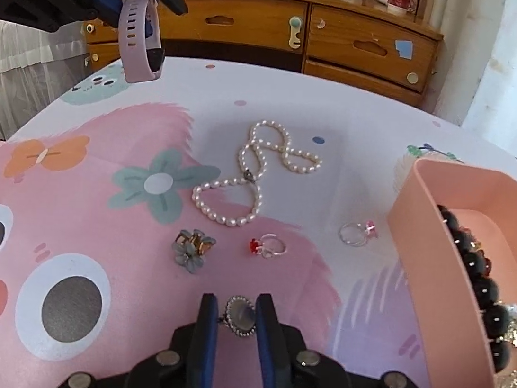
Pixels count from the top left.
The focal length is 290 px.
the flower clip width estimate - 2 centimeters
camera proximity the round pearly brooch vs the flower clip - the round pearly brooch
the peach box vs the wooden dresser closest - the peach box
